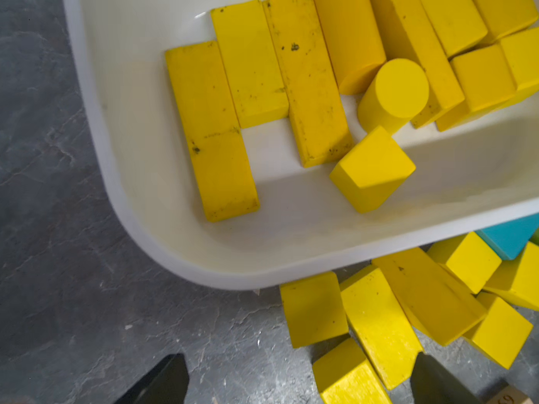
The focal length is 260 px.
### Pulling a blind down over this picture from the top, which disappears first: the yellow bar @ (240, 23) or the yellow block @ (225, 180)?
the yellow bar

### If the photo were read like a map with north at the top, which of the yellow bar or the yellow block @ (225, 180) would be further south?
the yellow block

